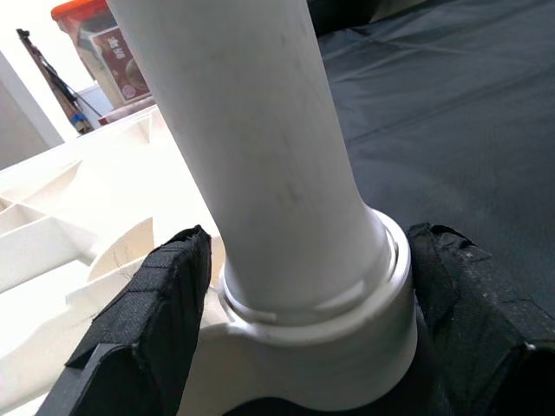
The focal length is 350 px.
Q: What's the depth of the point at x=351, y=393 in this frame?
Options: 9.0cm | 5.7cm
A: 9.0cm
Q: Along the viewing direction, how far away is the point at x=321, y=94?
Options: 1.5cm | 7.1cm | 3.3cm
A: 7.1cm
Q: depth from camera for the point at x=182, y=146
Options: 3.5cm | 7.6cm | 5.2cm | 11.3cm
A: 7.6cm
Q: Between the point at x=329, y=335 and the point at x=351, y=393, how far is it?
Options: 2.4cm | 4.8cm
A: 2.4cm
